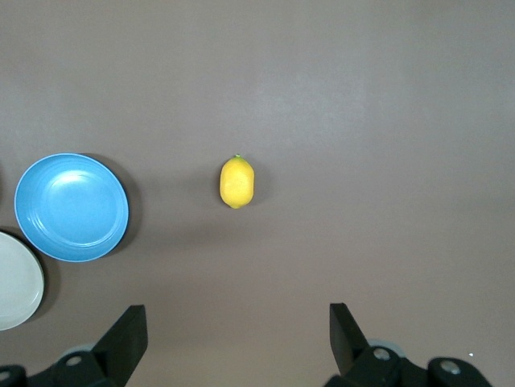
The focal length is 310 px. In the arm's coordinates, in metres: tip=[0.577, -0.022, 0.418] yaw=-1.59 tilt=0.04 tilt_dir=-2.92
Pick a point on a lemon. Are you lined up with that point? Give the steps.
Lemon: pixel (236, 176)
Going straight down, the gripper lands at: (248, 197)
Offset right in the image ≈ -0.018 m
Offset up in the image ≈ 0.035 m
Image right, in the arm's axes = (cos(yaw), sin(yaw)) = (cos(-1.59), sin(-1.59)) = (-0.019, -1.000)
Image up, in the arm's axes = (-sin(yaw), cos(yaw)) = (1.000, -0.019)
Move = offset right * image right + offset up * image up = -0.018 * (-0.019, -1.000) + 0.035 * (1.000, -0.019) = (0.035, 0.017) m
New position = tip + move = (0.577, -0.022) + (0.035, 0.017) = (0.612, -0.005) m
Distance to move = sqrt(0.035^2 + 0.017^2) = 0.039 m
Lined up (within 0.02 m)? 0.039 >= 0.02, so no
